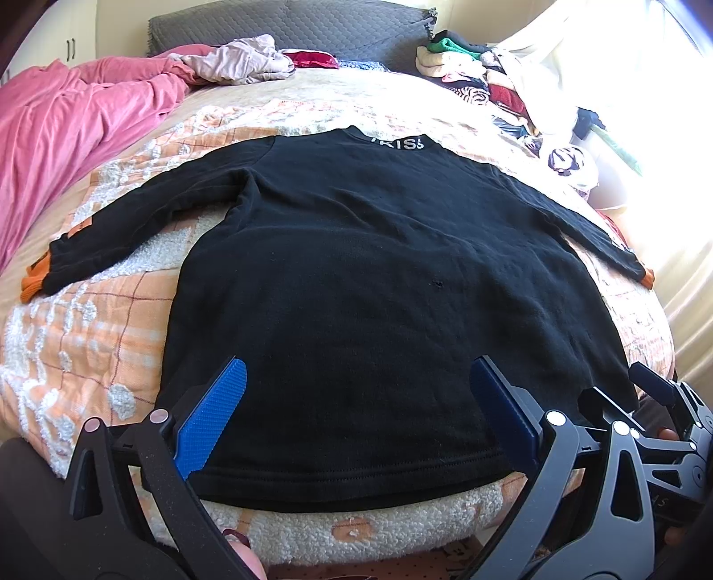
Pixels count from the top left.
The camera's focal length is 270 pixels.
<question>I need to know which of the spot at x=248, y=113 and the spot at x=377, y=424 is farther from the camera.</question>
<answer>It would be the spot at x=248, y=113.</answer>
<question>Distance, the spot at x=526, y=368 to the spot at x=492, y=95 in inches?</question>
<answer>Around 72.2 inches, point to point.</answer>
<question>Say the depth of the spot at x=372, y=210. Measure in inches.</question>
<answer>About 10.3 inches.</answer>
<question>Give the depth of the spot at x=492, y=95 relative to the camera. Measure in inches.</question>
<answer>It's 50.5 inches away.</answer>
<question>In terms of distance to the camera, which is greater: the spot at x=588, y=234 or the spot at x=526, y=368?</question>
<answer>My answer is the spot at x=588, y=234.</answer>
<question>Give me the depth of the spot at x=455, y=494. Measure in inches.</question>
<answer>Close to 5.0 inches.</answer>
